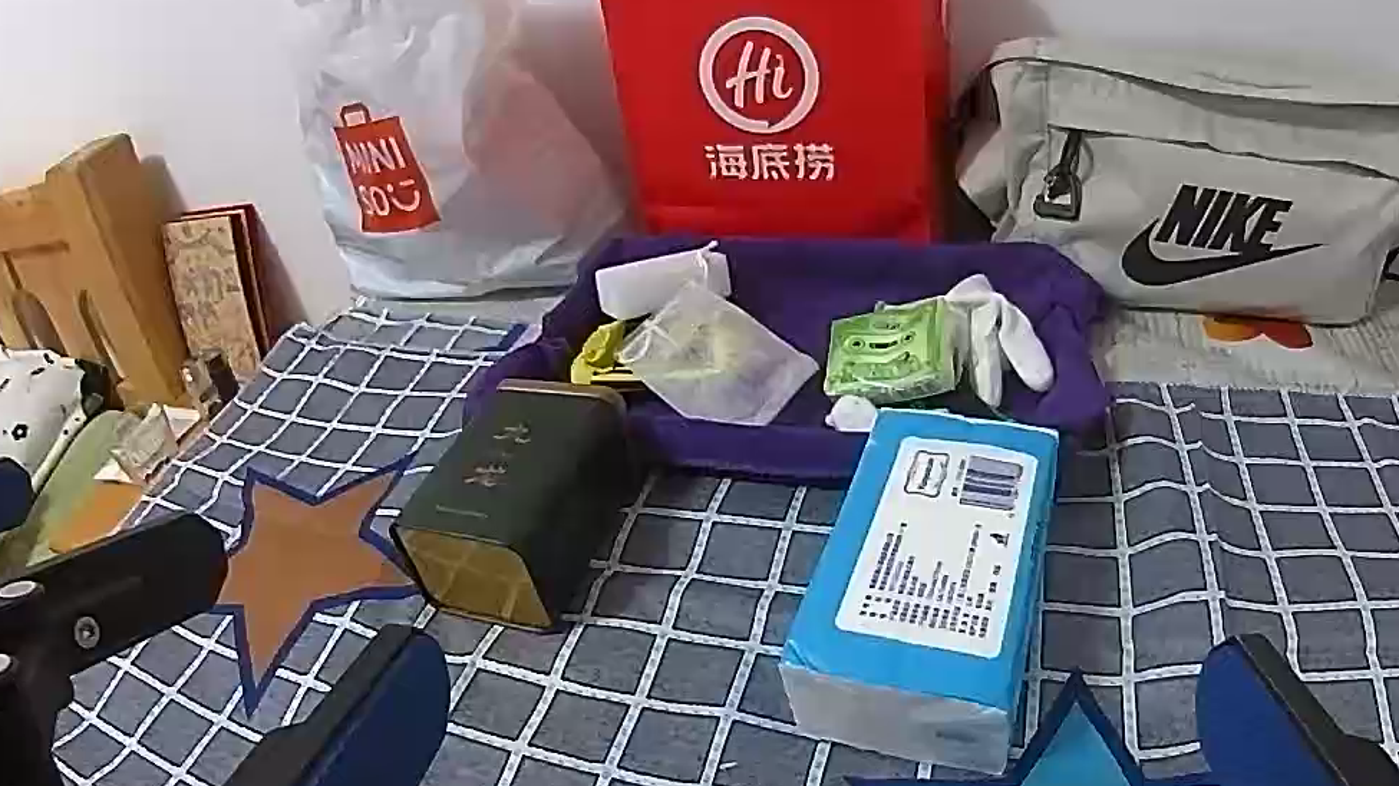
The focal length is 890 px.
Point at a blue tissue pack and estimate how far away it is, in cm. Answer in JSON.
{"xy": [914, 626], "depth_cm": 32.5}
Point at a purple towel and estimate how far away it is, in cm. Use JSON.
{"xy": [794, 290], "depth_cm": 62.5}
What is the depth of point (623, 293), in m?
0.564
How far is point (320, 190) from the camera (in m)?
0.625
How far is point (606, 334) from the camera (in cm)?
55.0
